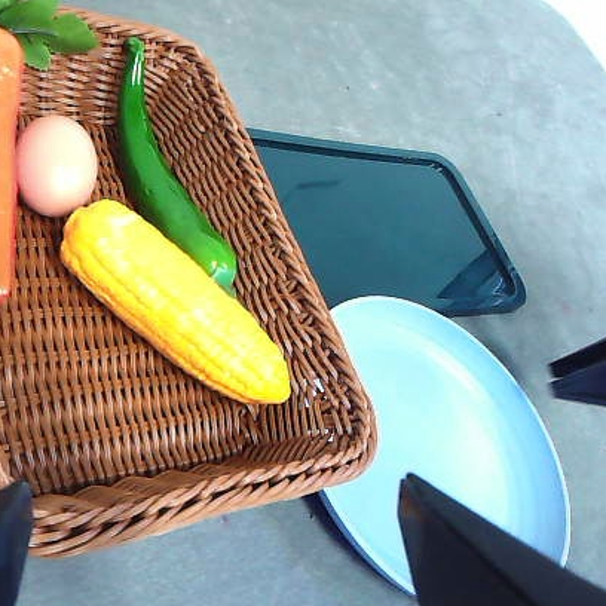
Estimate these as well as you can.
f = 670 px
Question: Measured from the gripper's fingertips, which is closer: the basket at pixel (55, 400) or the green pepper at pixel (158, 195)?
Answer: basket

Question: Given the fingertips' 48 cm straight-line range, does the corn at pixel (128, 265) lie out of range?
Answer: No

